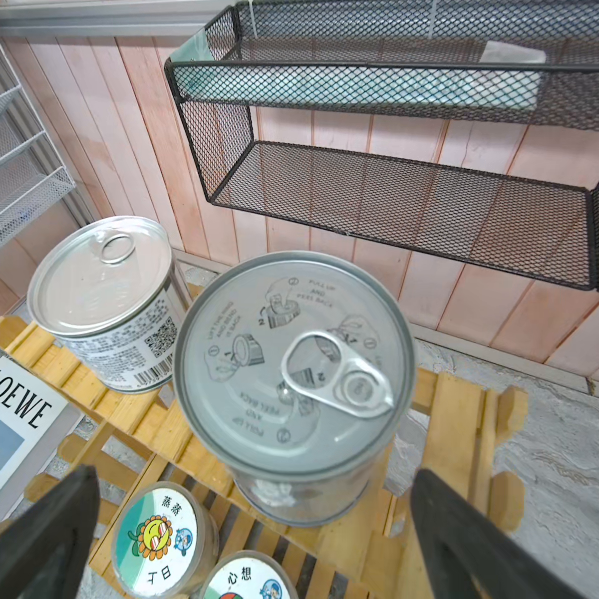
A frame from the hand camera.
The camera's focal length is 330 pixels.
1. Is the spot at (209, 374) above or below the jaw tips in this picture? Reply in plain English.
In the picture, the spot at (209, 374) is above the jaw tips.
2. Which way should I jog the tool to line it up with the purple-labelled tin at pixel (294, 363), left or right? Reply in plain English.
To line up with the purple-labelled tin at pixel (294, 363), the gripper must shift right.
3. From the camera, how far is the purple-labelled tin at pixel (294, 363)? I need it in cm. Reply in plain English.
The range from the camera to the purple-labelled tin at pixel (294, 363) is 11.0 centimeters.
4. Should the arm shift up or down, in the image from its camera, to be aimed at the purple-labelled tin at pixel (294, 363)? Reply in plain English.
Pointing the TCP at the purple-labelled tin at pixel (294, 363) means moving it in the image up.
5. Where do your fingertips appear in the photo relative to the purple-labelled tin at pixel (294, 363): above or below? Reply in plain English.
The fingertips appear below the purple-labelled tin at pixel (294, 363) in the photo.
